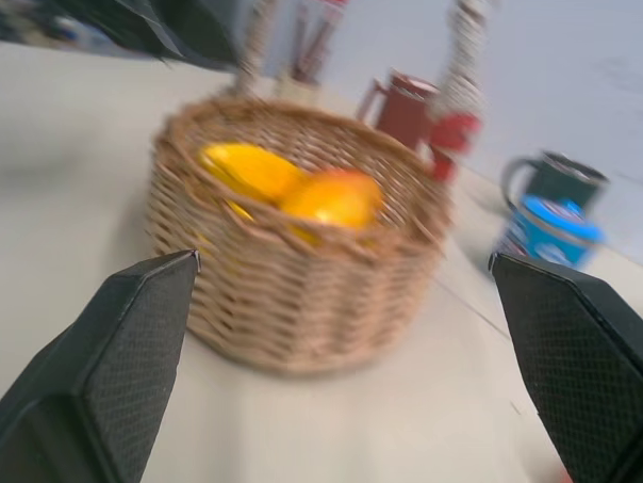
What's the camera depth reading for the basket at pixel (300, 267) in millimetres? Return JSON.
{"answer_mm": 194}
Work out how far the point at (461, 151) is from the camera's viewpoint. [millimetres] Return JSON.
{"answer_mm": 210}
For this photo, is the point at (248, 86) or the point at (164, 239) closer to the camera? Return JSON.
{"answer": "point at (164, 239)"}
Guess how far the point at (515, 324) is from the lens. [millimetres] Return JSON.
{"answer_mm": 90}
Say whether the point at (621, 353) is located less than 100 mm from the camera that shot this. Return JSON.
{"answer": true}
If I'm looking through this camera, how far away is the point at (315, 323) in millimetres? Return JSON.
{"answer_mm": 211}
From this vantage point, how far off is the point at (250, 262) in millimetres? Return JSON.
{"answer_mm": 194}
